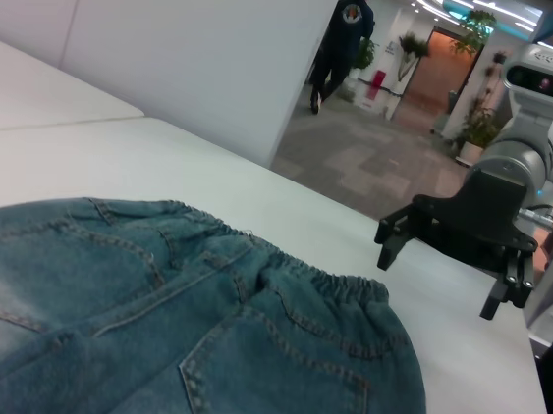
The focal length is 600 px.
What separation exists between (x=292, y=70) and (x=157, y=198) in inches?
14.20

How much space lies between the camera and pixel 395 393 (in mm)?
399

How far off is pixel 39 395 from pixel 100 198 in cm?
31.0

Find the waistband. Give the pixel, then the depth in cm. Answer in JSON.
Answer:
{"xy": [326, 284], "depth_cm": 49.5}

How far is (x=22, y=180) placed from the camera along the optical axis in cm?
53.3

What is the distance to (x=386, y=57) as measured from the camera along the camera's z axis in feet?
18.820

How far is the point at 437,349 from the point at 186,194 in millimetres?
305

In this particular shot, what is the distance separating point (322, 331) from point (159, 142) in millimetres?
456

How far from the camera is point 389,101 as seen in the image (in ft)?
19.240

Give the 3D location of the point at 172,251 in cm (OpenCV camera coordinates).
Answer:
(-8.0, 3.4, 45.8)

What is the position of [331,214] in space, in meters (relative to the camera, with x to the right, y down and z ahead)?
(0.073, 0.010, 0.796)

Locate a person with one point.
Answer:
[341,35]

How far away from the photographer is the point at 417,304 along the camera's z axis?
2.001ft

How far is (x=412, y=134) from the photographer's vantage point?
19.685 ft

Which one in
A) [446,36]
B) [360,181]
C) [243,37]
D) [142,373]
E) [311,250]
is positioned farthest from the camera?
[446,36]

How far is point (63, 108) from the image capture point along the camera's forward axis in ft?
2.572

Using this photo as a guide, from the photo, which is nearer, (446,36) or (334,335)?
(334,335)

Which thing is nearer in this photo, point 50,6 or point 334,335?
point 334,335

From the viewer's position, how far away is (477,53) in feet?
18.093
